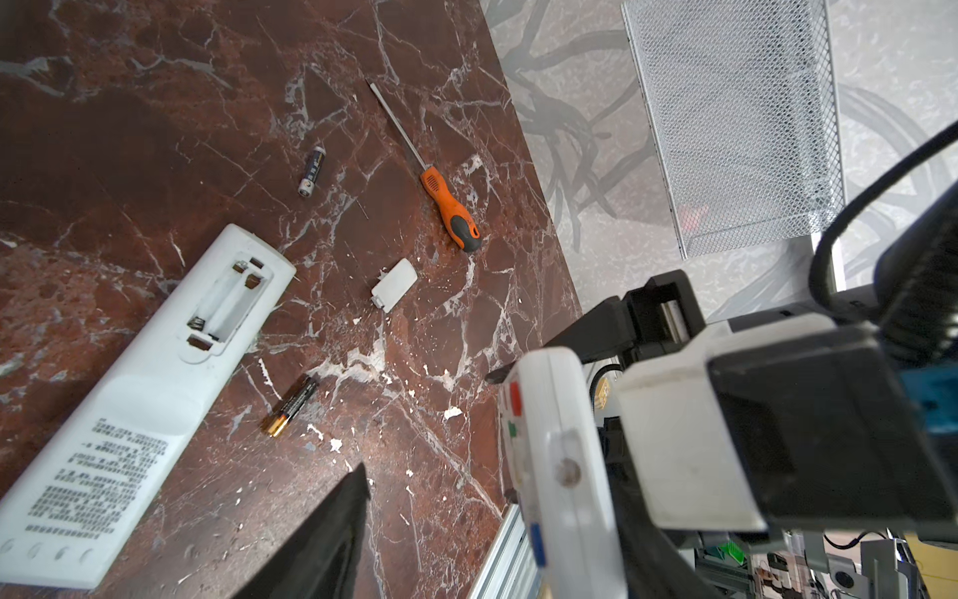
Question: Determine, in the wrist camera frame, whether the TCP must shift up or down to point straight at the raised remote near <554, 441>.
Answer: up

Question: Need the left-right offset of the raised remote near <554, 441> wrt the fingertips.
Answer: right 0.017 m

